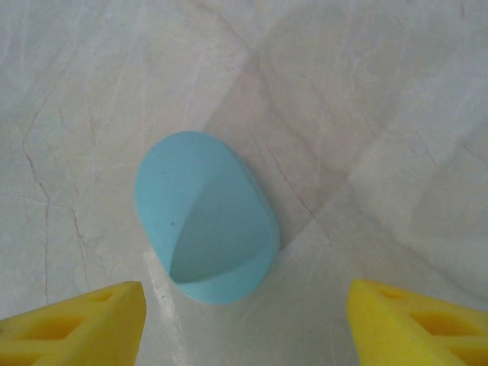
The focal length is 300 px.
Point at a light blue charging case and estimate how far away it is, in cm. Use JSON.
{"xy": [209, 221], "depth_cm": 9.5}
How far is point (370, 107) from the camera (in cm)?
10.9
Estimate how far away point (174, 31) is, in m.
0.134
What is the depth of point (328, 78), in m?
0.114
